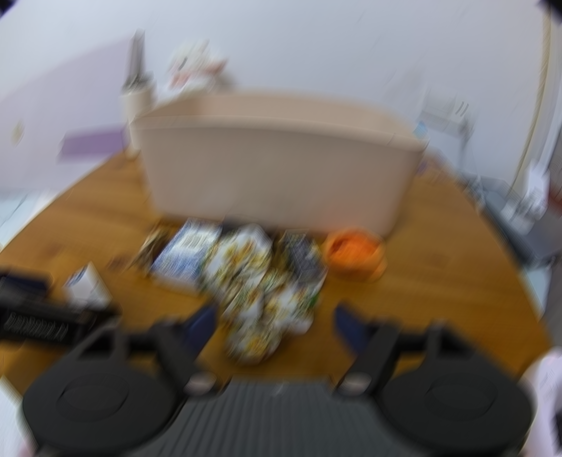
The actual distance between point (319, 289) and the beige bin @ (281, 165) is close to 0.11 metres.
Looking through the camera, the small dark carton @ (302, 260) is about 0.21 metres away.
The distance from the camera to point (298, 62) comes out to 0.53 metres.
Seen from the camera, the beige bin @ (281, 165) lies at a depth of 0.21 metres.
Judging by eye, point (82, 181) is 0.36 metres from the camera.
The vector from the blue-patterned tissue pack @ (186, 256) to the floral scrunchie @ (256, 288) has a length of 0.08 metres.
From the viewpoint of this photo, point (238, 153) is 0.21 metres away.
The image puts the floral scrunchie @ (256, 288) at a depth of 0.16 metres.
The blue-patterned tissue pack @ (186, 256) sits 0.21 metres from the camera.
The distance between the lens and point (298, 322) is 0.16 metres.
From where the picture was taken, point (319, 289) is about 0.21 metres away.
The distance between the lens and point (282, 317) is 0.16 metres.
